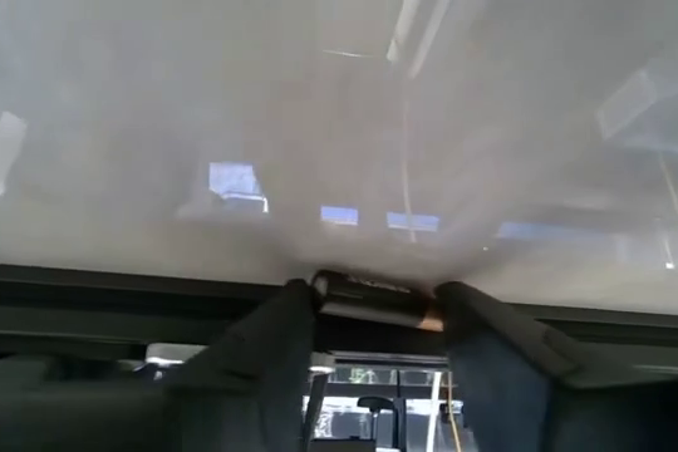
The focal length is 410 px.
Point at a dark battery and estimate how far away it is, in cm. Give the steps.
Pixel: (363, 299)
Edge pixels: (374, 320), (380, 281)
Apparent size = sqrt((380 - 374)^2 + (320 - 281)^2) = 39 px
Actual size: about 1.0 cm
Distance from the camera = focal length * actual size / apparent size = 410 * 1.0 / 39 = 10.5 cm
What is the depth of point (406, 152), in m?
0.066
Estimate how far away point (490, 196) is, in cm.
7.7
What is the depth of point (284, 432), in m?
0.074
